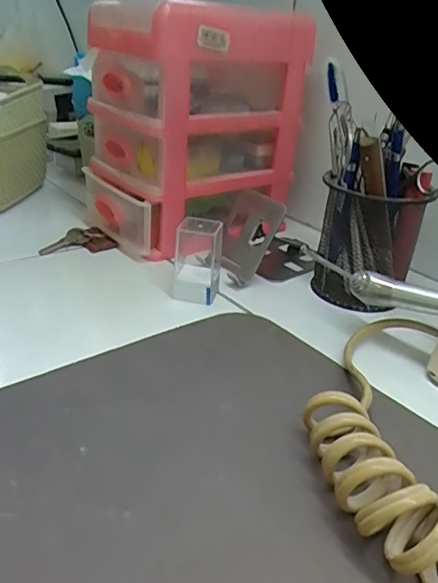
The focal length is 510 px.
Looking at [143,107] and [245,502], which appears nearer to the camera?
[245,502]

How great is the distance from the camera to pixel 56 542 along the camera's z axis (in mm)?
225

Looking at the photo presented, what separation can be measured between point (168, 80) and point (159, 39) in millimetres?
30

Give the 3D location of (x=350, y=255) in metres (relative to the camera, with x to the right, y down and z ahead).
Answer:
(0.108, -0.030, 0.421)

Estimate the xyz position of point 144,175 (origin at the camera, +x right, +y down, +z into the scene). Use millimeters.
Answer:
(-66, -103, 453)

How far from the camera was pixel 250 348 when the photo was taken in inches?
14.15

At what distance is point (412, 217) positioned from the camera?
40.8cm

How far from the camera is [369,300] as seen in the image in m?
0.36

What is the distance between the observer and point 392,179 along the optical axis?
382 mm

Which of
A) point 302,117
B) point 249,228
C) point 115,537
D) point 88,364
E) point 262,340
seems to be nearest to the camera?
point 115,537

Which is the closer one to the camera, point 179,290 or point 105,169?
point 179,290

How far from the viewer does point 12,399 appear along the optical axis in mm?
296

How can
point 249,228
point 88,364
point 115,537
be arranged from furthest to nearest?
point 249,228 → point 88,364 → point 115,537

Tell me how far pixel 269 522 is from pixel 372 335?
0.604ft

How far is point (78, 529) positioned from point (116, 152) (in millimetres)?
335

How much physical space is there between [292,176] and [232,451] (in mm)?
347

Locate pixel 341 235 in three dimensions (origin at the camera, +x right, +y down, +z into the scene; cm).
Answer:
(10.0, -4.6, 41.8)

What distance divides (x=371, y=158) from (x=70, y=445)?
272 millimetres

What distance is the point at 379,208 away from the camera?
384 mm

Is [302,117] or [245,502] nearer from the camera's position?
[245,502]

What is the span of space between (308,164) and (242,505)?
39.2 centimetres

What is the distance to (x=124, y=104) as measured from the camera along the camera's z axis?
17.24 inches

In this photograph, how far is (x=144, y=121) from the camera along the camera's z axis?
1.427 ft
